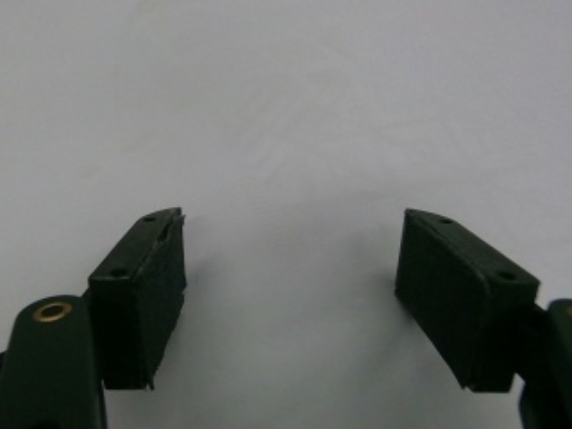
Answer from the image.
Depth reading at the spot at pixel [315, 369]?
0.103 meters
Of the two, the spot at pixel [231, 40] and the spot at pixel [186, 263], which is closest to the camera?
The spot at pixel [186, 263]
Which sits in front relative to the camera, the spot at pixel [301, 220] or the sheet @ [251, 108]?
The spot at pixel [301, 220]
